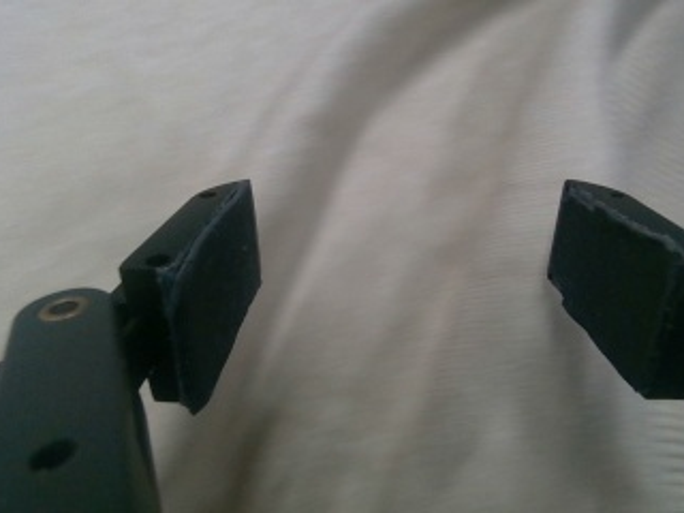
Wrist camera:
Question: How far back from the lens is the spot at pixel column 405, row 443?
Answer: 12.1 cm

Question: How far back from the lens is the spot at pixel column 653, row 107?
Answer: 17.9 cm

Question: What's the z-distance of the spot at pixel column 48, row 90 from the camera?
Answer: 16.5 cm

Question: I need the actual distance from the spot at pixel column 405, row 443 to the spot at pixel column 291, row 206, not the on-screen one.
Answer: 7.9 cm

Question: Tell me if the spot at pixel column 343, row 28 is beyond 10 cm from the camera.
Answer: yes

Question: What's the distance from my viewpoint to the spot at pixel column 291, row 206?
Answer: 15.2 cm

